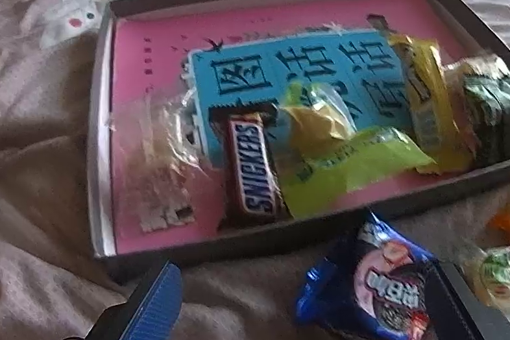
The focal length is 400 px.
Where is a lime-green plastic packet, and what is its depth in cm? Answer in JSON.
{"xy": [374, 154], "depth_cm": 20.1}
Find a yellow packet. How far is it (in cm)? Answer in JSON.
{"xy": [439, 140], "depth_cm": 23.1}
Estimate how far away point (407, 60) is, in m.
0.266
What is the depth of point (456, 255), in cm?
20.7
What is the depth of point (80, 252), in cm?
18.0
